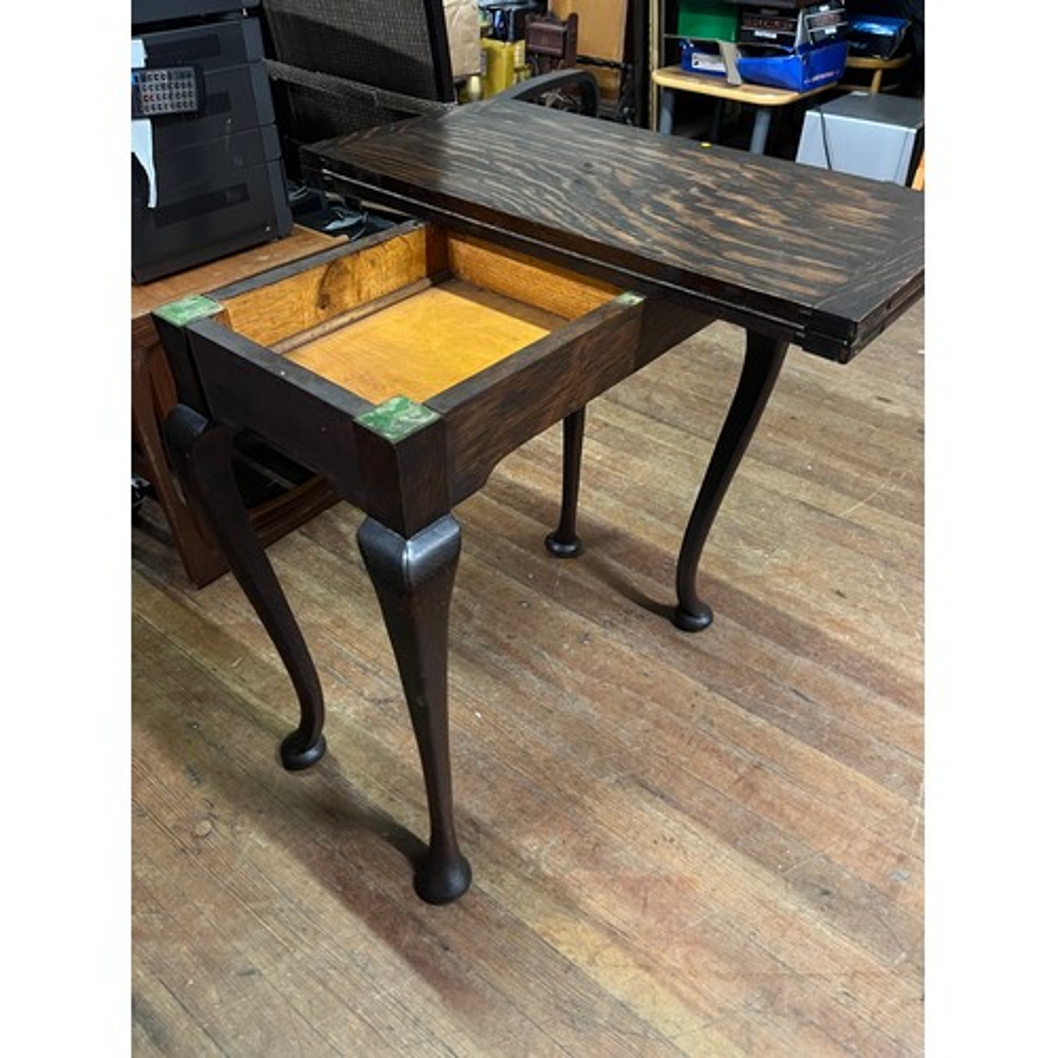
how wide would u say the antique mahogany table at pixel (511, 348) is
93 cm
Of the two, the antique mahogany table at pixel (511, 348) and the storage bin at pixel (794, 66), which is closest to the camera?
The antique mahogany table
Looking at this photo, what's the depth of the table leg at pixel (422, 676)?
161 cm
The folding table top at pixel (654, 214) — how long is it?
79 cm
